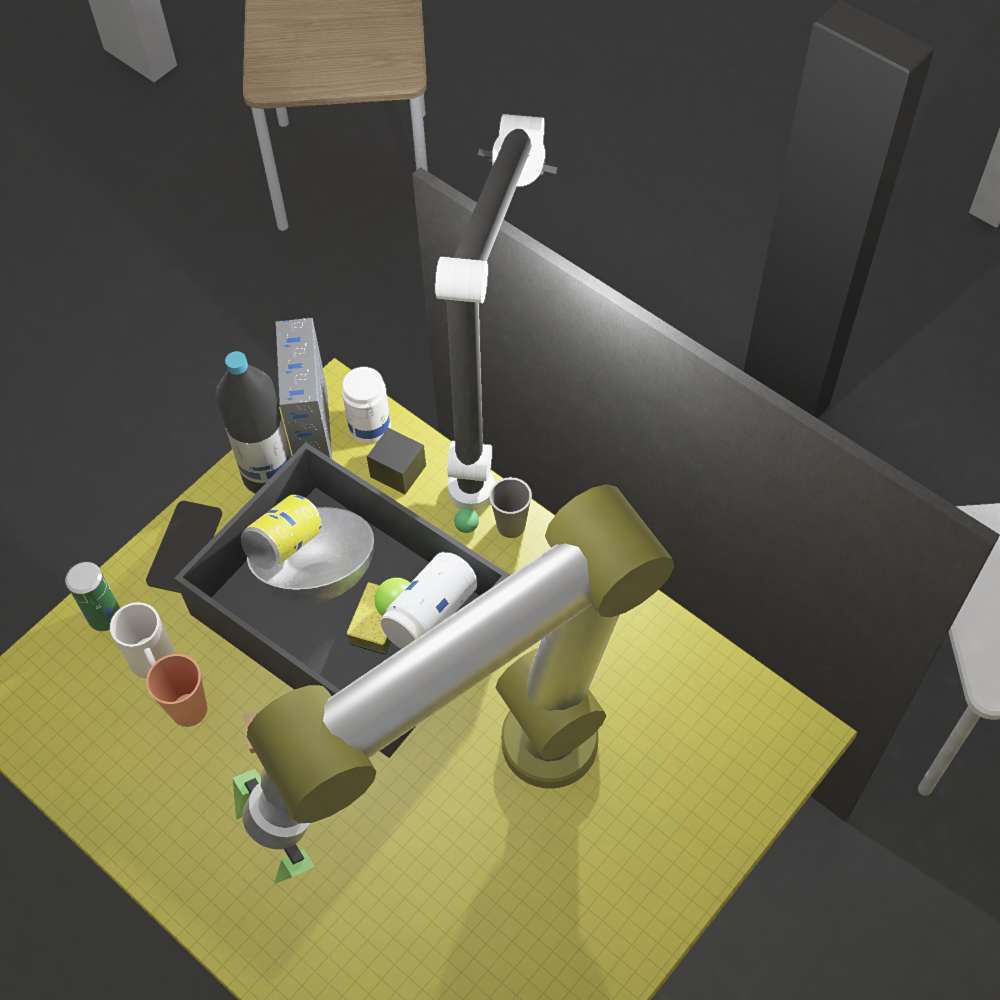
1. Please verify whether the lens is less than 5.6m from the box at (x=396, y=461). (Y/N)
Y.
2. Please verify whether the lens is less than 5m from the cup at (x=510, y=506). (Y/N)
Y.
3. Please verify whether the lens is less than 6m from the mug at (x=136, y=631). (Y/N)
Y.
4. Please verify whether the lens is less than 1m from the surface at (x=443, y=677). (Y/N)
N.
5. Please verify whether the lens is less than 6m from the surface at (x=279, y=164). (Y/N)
Y.
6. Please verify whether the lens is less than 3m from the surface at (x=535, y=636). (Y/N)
Y.
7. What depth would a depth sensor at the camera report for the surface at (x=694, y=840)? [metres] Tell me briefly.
From the viewpoint of this photo, the surface at (x=694, y=840) is 2.10m away.
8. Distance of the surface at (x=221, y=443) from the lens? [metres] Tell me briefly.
From where the picture was taken, the surface at (x=221, y=443) is about 3.57m away.
